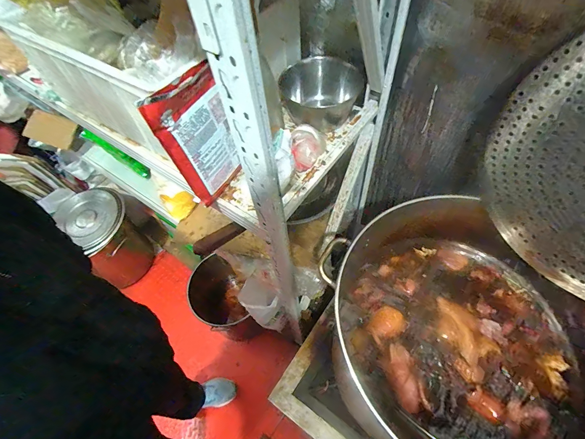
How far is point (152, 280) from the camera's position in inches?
64.47

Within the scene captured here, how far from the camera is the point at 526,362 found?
24.88 inches

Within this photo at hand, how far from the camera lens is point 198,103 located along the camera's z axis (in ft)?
1.586

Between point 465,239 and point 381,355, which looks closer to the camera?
point 381,355

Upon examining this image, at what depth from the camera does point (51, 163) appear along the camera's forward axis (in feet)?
4.717

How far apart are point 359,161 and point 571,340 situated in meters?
0.572

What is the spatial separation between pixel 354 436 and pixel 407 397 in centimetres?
39.3

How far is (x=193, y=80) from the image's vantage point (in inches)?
17.88

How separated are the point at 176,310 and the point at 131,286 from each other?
0.903 feet

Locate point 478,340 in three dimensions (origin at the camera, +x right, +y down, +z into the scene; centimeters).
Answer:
(39.7, 25.8, 64.4)

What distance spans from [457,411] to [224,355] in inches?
41.90

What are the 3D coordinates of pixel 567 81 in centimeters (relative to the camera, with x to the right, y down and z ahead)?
(40.9, -20.6, 45.0)

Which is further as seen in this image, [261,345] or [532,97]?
[261,345]

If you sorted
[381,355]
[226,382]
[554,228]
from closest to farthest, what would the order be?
[554,228], [381,355], [226,382]

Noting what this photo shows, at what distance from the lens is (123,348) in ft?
2.488

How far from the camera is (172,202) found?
99.4 cm

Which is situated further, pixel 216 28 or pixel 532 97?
pixel 532 97

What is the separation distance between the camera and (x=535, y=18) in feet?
1.503

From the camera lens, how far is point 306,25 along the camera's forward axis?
26.29 inches

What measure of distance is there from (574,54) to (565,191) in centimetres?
21.2

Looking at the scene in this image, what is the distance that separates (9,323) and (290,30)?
0.762 metres

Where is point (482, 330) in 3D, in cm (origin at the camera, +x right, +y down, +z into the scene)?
(40.8, 23.7, 64.7)

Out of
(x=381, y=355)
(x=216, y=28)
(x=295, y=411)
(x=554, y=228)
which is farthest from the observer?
(x=295, y=411)
